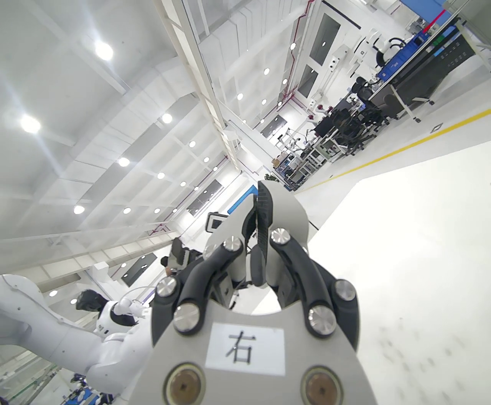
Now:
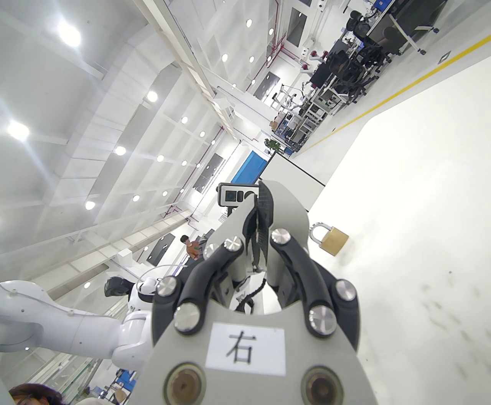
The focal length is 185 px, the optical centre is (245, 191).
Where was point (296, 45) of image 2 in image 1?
[305, 96]
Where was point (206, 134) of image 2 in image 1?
[210, 160]
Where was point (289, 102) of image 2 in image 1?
[293, 144]
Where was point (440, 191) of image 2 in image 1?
[404, 252]
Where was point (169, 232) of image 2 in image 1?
[151, 252]
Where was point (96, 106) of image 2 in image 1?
[112, 117]
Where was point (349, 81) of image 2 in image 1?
[349, 135]
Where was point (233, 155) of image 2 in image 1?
[232, 184]
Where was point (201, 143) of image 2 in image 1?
[204, 168]
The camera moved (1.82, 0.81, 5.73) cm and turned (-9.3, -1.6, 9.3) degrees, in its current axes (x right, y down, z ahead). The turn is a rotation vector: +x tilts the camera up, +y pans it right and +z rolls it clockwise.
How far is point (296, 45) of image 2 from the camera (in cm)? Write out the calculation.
In image 1: (305, 96)
Lens distortion: too large to triangulate
Estimated depth ≈ 654.7 cm
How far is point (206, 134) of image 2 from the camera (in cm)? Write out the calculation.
In image 1: (210, 160)
Lens distortion: small
Corrected for the turn = (210, 160) rotated by (9.3, 1.6, -9.3) degrees = (207, 134)
Shift in x = 207 - 206 = 1 px, too small to triangulate
Estimated depth ≈ 688.6 cm
